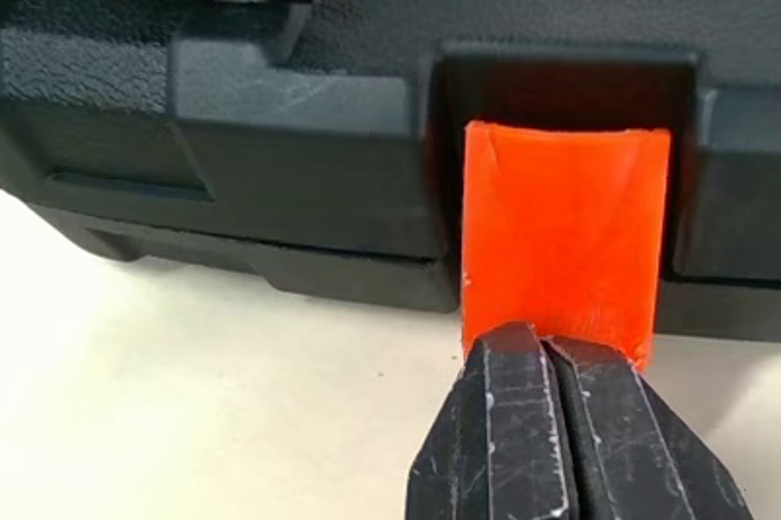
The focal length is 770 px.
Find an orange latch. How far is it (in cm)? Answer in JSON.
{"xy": [563, 228], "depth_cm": 10.6}
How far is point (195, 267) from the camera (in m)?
0.166
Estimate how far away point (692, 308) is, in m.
0.137
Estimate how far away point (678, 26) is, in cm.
10.7
